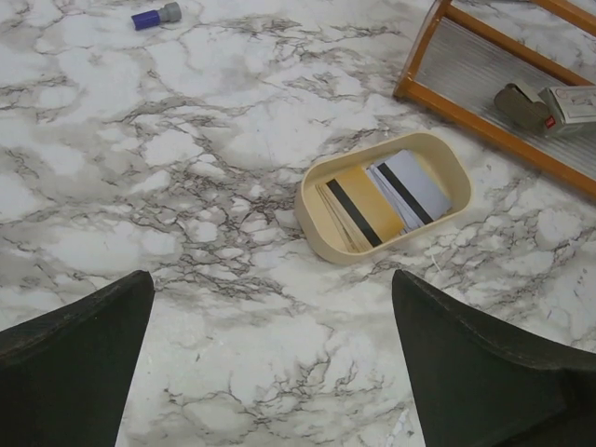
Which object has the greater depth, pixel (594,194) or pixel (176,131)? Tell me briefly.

For pixel (594,194) versus pixel (176,131), the deeper object is pixel (594,194).

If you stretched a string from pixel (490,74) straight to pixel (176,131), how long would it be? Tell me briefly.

The segment joining pixel (490,74) and pixel (176,131) has a length of 42.2 cm.

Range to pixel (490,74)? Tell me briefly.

In camera coordinates, pixel (490,74) has a depth of 54.9 cm.

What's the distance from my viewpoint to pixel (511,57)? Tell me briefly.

The estimated depth of pixel (511,57) from the camera is 56.4 cm.

